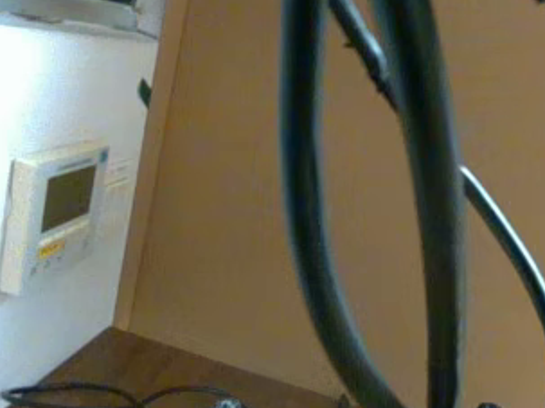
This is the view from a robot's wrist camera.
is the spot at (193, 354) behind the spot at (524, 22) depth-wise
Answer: Yep
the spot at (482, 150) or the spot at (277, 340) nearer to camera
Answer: The spot at (482, 150)
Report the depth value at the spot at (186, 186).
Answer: 75 centimetres
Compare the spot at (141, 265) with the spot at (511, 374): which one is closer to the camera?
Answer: The spot at (511, 374)
